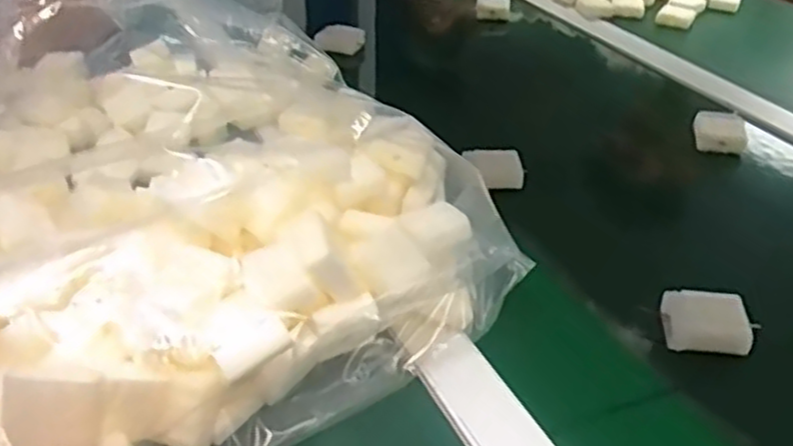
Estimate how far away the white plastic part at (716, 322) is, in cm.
47.0
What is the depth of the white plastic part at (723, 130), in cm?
68.1
